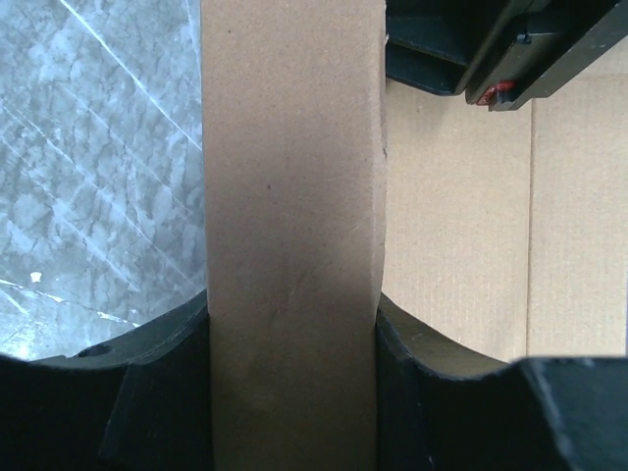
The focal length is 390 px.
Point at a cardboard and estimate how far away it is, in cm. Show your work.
Position in the image: (292, 73)
Opposite edges: (207, 236), (383, 234)
Span in pixels = sqrt((383 - 207)**2 + (236 - 234)**2) = 176 px
Real span ~ 4.4 cm
Distance from the camera = focal length * real span / span in pixels = 390 * 4.4 / 176 = 9.8 cm
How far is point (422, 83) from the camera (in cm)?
14.7
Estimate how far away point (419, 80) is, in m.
0.147
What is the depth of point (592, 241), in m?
0.202
